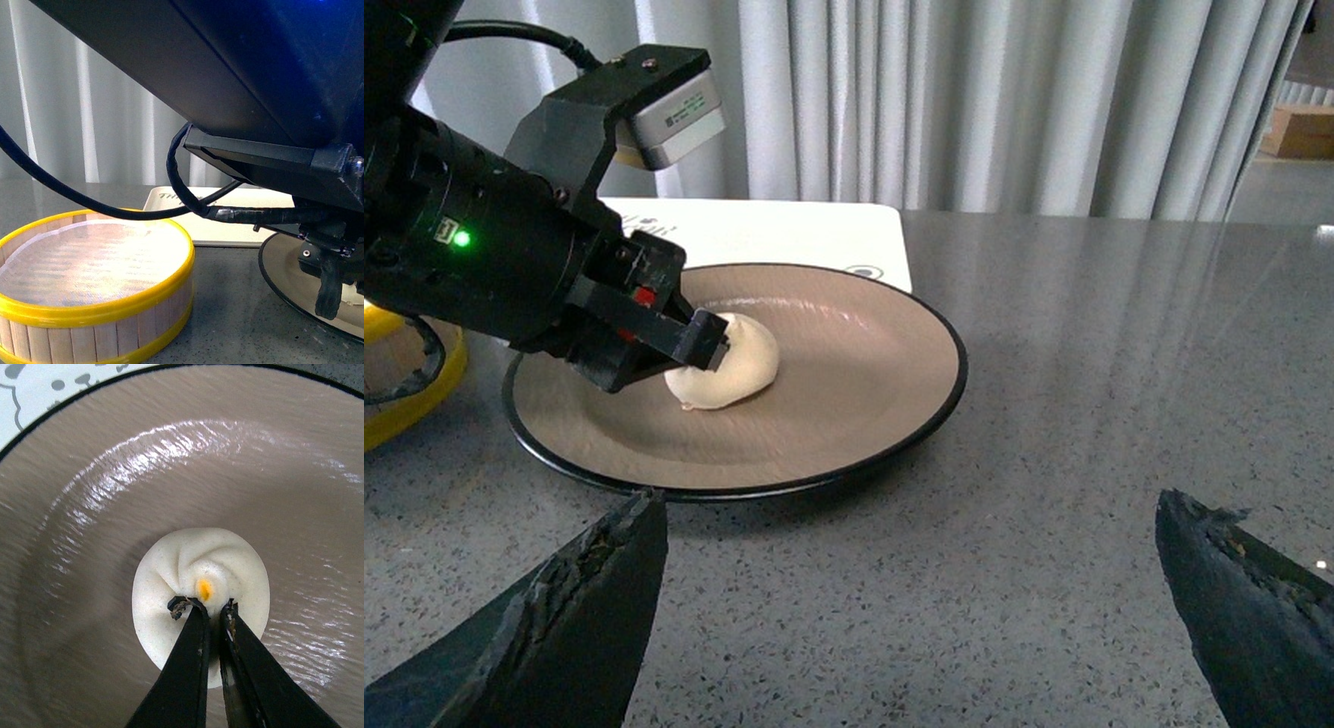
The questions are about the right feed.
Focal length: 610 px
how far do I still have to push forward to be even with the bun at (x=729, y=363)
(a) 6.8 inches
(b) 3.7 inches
a
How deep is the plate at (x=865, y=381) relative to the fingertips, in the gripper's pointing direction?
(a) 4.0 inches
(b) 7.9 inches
b
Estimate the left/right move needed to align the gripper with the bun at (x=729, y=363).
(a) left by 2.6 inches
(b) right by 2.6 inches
a
